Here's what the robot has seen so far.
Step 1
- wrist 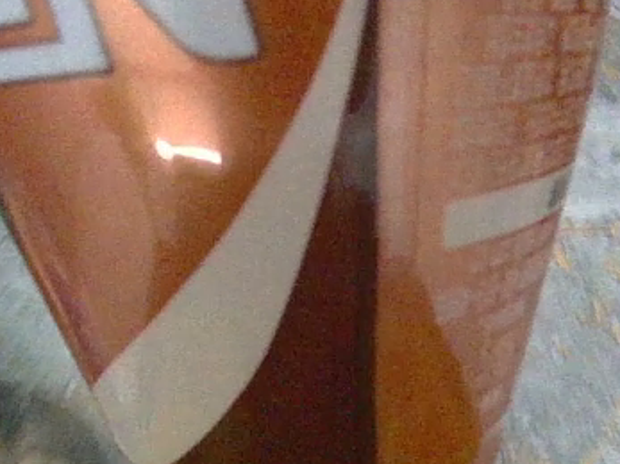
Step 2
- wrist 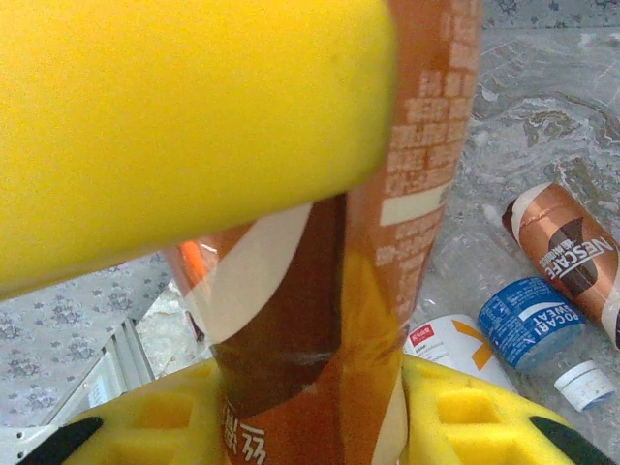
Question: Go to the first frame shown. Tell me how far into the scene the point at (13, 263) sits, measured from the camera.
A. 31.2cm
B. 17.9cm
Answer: B.

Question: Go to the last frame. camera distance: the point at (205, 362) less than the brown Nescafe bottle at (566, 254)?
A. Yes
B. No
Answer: A.

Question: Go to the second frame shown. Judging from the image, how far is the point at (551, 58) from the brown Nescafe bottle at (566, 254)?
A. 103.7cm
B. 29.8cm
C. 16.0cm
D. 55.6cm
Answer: B.

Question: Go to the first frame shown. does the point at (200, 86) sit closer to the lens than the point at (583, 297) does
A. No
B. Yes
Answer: B.

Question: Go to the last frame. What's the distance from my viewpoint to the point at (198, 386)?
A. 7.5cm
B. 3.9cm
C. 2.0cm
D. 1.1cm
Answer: A.

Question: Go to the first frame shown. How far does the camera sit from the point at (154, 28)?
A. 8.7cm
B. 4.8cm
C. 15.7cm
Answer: B.

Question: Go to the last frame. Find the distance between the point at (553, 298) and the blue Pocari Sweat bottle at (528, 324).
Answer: 3.0cm

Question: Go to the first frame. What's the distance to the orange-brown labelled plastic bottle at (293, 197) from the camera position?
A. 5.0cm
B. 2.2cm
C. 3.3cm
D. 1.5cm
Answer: A.

